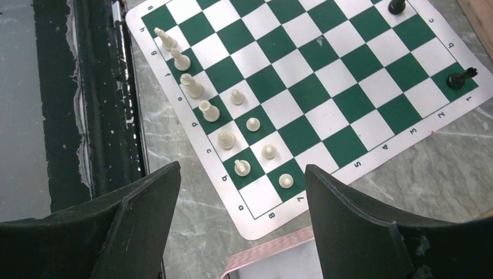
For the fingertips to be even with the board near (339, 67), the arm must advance 7.0 in.
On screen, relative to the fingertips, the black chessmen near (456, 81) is higher.
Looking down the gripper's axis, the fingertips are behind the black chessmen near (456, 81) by 5.9 in.
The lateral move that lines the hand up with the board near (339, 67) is 4.4 in to the right.
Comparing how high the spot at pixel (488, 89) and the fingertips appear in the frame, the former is higher.
